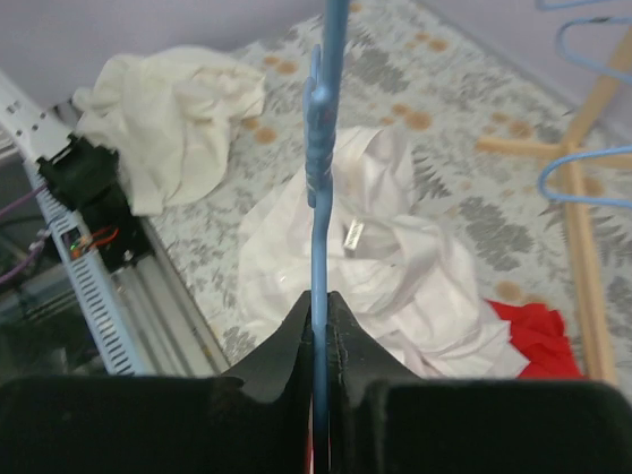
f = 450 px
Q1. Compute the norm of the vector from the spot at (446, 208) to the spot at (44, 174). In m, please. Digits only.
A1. 0.544

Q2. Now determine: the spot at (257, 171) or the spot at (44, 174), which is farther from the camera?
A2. spot at (257, 171)

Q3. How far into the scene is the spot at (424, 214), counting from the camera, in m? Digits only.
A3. 0.663

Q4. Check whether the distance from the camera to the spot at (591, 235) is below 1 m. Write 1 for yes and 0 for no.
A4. 1

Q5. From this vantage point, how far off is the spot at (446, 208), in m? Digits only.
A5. 0.666

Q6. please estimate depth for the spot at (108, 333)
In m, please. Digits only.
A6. 0.585

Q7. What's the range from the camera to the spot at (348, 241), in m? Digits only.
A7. 0.511

